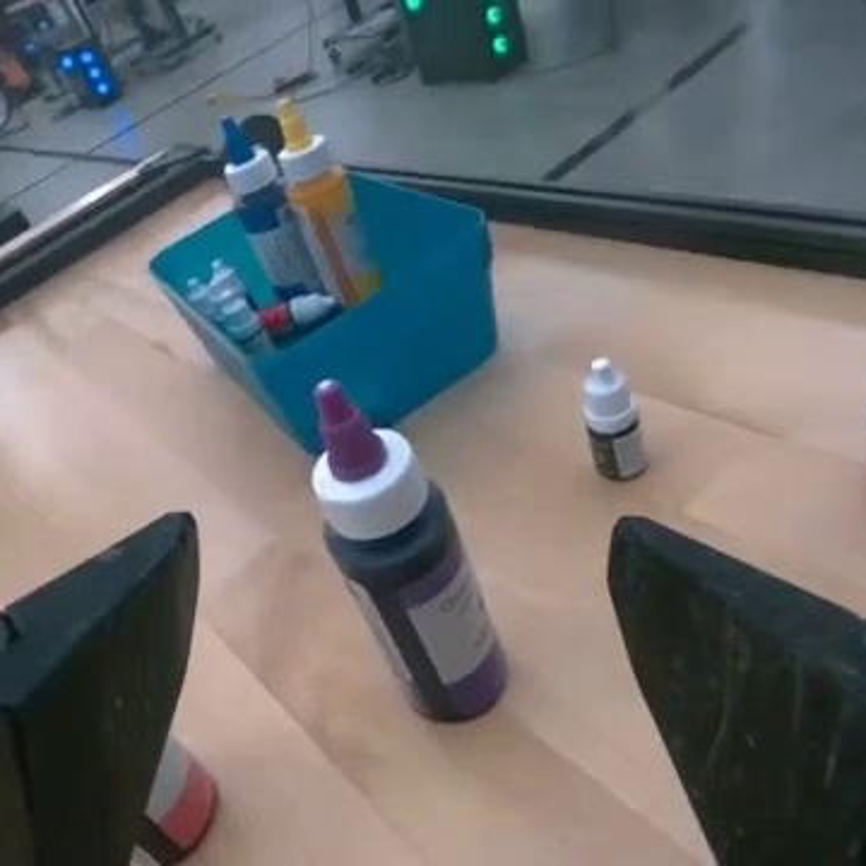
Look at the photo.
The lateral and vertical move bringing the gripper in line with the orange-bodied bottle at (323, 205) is 0.8 in to the left and 0.9 in up.
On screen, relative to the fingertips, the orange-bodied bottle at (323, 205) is higher.
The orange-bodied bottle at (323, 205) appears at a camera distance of 16.5 in.
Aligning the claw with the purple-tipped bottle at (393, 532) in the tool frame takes 0.1 in to the right and 1.4 in down.
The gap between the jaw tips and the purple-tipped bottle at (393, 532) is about 3.4 in.
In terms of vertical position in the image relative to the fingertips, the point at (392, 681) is further down.
